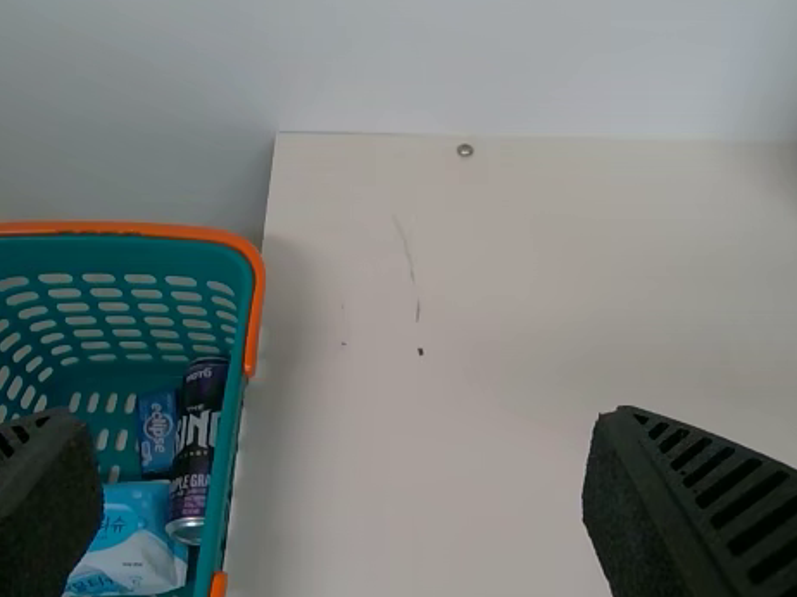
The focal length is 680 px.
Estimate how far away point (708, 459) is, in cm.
9.7
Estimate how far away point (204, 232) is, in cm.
49.2
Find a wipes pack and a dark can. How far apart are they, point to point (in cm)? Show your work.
Wipes pack: at (131, 559), depth: about 52.3 cm
Dark can: at (204, 378), depth: about 58.4 cm
Gap across the image: about 14.6 cm
Depth gap = 58.4 - 52.3 = 6.1 cm
Distance = sqrt(gap across the image^2 + depth gap^2) = sqrt(14.6^2 + 6.1^2) = 15.8 cm
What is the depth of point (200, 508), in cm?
52.1
